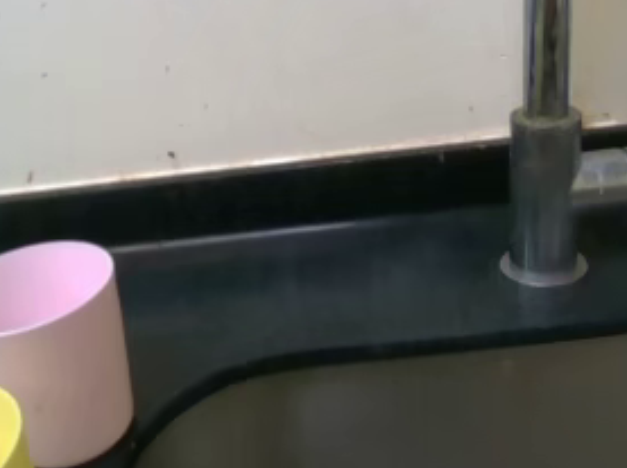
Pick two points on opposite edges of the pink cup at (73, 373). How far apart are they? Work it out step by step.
True size ≈ 10.0 cm
Edges: (0, 255), (115, 440)
Size in the image = √((115 - 0)² + (440 - 255)²) = 218 px
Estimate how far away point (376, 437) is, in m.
0.359
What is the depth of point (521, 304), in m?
0.377
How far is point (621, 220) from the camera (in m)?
0.439
